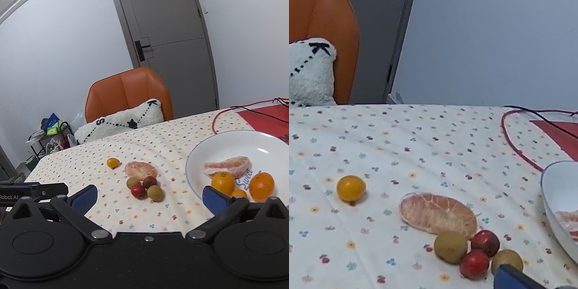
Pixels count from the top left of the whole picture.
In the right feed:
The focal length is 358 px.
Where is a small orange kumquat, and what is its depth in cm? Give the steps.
Location: (351, 188)
Edge pixels: (337, 182), (364, 195)
Size in pixels = sqrt((364 - 337)^2 + (195 - 182)^2) = 30 px
Actual size: about 2.8 cm
Depth = focal length * actual size / size in pixels = 358 * 2.8 / 30 = 33.4 cm
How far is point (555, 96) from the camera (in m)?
1.05
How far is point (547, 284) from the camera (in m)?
0.29
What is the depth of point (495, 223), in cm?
34.4
